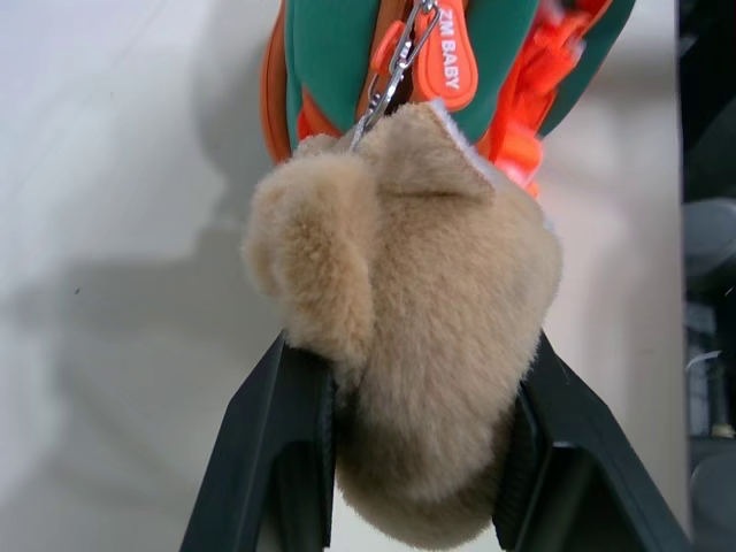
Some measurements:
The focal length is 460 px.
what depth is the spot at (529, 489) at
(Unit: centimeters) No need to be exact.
6 cm

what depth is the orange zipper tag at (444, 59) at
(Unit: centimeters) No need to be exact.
10 cm

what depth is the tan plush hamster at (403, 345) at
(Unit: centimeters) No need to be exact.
6 cm

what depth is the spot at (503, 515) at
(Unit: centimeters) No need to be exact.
7 cm

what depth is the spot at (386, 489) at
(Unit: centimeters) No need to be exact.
7 cm

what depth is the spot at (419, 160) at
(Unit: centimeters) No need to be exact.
7 cm

